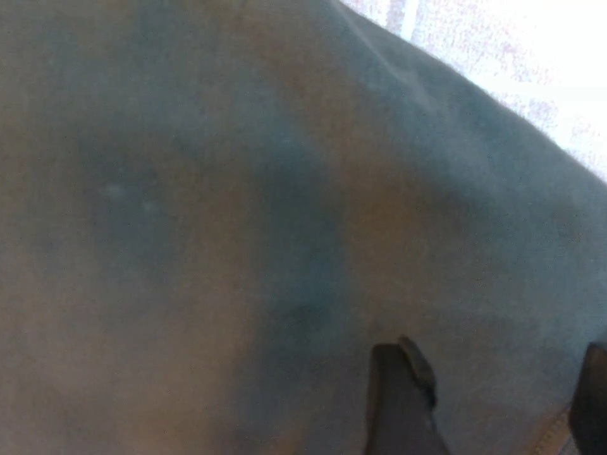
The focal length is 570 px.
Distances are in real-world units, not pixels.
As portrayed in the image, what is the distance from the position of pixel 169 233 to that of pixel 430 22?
0.097 metres

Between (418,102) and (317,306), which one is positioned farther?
(317,306)

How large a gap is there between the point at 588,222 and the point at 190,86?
0.379 feet

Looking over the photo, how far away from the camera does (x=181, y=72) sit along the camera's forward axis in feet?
0.542

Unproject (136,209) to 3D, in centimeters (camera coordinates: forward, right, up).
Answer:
(17.4, -5.1, 0.6)

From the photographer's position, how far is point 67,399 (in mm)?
192

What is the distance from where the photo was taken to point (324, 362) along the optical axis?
0.580ft

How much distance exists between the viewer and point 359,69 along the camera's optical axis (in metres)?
0.150

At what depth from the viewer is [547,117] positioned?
0.543 feet

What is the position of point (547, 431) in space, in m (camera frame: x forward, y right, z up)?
(0.171, 0.072, -0.060)

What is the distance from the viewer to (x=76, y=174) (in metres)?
0.173

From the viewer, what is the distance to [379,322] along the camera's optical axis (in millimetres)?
168

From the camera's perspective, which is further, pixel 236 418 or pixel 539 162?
pixel 236 418

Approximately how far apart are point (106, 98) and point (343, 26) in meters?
0.072

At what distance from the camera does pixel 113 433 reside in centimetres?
19.2

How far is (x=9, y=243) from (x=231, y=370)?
0.081 m

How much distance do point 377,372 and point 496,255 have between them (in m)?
0.072

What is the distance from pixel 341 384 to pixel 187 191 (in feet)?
0.250

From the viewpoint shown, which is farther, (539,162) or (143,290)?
(143,290)

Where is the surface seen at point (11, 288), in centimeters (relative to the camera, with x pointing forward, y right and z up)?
(18.1, -9.4, -2.0)

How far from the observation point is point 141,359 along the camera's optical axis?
18.3 centimetres
